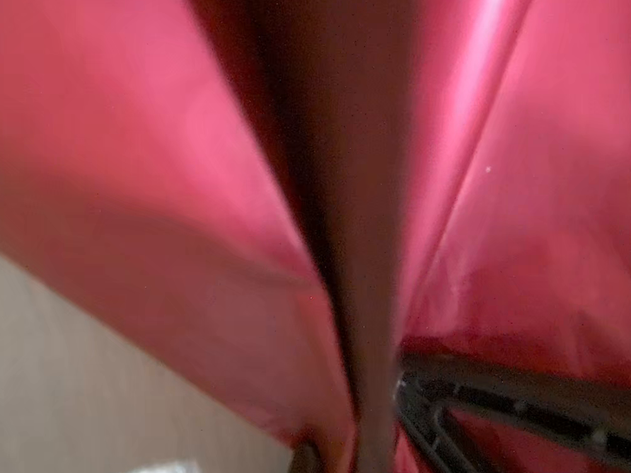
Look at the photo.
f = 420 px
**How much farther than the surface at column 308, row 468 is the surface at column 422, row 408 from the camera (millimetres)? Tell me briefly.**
36 millimeters, approximately.

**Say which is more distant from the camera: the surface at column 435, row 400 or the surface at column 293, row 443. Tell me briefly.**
That's the surface at column 435, row 400.

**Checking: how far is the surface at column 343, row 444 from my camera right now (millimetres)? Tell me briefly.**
Around 91 millimeters.

